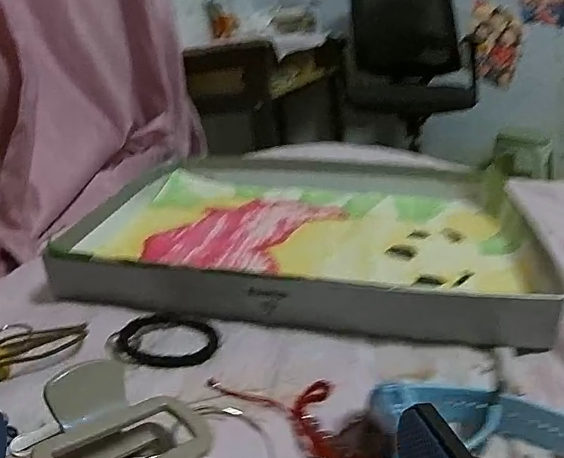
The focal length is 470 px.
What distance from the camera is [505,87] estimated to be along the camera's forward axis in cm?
194.0

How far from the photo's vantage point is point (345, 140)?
225.7 centimetres

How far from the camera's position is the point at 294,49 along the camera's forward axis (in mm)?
1198

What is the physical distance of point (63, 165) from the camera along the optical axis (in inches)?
31.58

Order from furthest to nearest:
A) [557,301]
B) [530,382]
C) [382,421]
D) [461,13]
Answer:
1. [461,13]
2. [557,301]
3. [530,382]
4. [382,421]

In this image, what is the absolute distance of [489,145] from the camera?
2049mm

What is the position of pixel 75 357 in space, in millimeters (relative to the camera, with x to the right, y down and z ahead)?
(-109, 68, 225)

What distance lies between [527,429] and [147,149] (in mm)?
991

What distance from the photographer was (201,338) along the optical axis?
253mm

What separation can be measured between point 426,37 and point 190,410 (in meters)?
1.95

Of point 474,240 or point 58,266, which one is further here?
point 474,240

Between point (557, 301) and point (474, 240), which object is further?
point (474, 240)

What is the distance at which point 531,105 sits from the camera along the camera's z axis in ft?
6.32

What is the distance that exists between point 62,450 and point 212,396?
86 mm

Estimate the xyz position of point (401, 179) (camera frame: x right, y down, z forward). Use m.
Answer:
(0.124, -0.052, 0.472)

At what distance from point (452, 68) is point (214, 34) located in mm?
973

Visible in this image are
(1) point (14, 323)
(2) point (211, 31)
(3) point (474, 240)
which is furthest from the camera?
(2) point (211, 31)

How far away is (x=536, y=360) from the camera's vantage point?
0.23 meters

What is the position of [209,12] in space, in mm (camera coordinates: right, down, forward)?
(-247, -845, 1662)

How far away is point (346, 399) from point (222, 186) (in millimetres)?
329

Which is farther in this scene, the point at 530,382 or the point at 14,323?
the point at 14,323

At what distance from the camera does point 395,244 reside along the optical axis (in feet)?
1.21

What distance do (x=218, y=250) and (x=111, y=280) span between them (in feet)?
0.34
